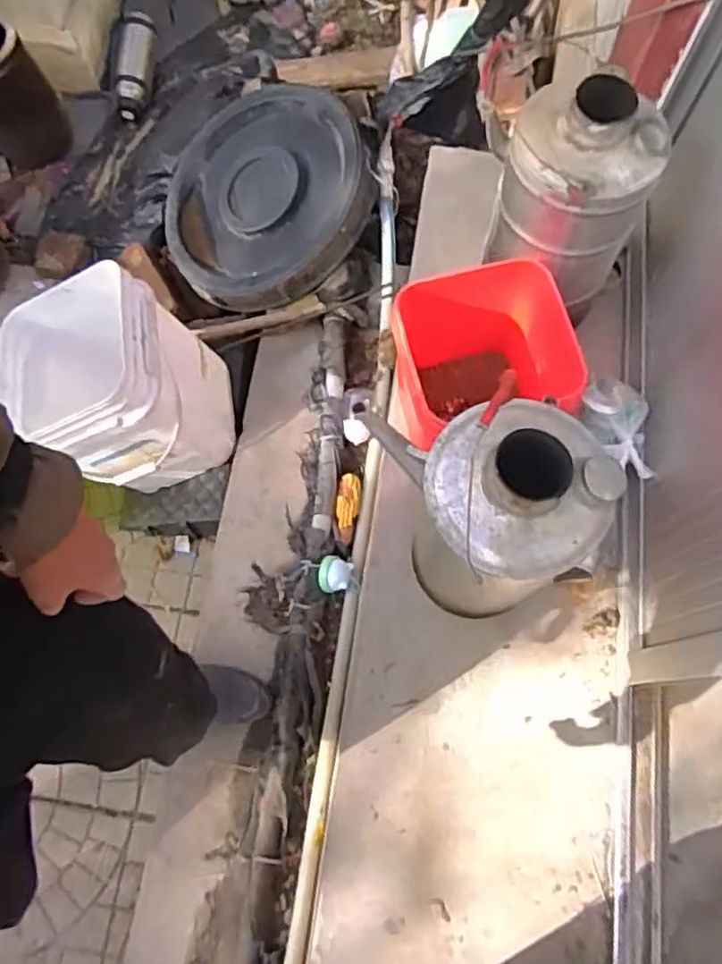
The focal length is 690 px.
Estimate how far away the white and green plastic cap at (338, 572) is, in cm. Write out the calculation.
Edge pixels: (334, 555), (334, 593)
Real span ≈ 7.1 cm
Apparent span = 593 - 555 = 38 px
Depth = focal length · real span / apparent span = 690 · 7.1 / 38 = 128.9 cm
